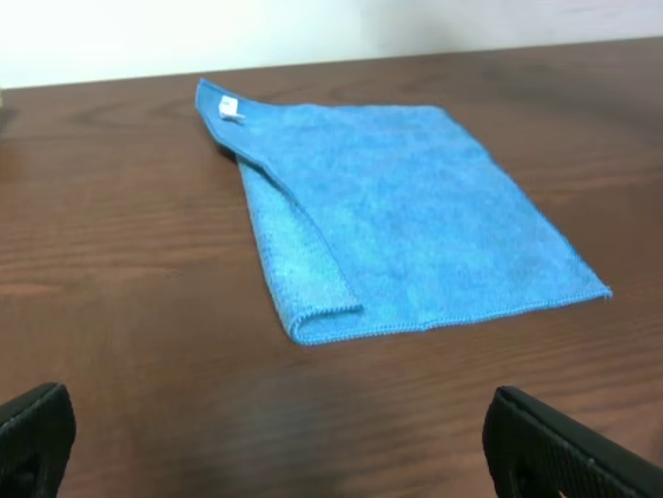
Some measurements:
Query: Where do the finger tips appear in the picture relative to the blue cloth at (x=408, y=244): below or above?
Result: below
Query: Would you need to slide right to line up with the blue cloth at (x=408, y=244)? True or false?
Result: true
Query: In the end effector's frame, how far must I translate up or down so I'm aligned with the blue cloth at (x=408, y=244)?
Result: down 7.7 cm
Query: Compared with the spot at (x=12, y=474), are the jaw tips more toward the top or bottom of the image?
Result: top
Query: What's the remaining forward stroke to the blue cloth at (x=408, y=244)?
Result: about 24.5 cm
